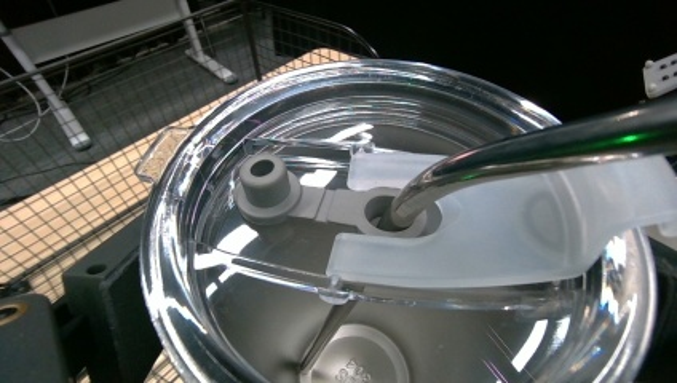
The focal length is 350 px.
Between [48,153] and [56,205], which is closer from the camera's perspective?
[56,205]

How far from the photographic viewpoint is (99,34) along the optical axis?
65.85 inches

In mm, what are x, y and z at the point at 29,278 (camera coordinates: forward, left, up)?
(322, 289, -81)

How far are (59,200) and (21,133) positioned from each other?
1.695 meters

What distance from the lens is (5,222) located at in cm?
37.1

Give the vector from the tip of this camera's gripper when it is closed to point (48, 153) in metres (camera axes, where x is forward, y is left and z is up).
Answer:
(1.349, 1.243, 0.169)

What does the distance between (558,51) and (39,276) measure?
86.0 cm

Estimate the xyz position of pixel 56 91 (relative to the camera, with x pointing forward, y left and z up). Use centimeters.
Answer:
(170.5, 139.8, 49.7)

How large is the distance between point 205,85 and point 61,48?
64.3 cm

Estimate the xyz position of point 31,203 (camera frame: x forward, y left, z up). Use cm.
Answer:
(38.9, 34.8, -1.3)

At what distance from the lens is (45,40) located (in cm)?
155.4

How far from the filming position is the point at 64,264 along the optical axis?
1.084ft

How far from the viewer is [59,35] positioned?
157.8 cm

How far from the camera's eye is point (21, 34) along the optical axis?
1493mm

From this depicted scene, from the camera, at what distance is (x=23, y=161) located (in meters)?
1.441

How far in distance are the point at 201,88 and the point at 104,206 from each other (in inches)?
60.04

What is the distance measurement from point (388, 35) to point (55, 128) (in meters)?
1.566

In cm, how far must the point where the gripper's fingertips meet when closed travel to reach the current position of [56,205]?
42.5

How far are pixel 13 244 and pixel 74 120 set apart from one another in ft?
5.231

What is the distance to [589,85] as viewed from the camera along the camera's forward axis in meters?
0.639

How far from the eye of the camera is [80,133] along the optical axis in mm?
1525
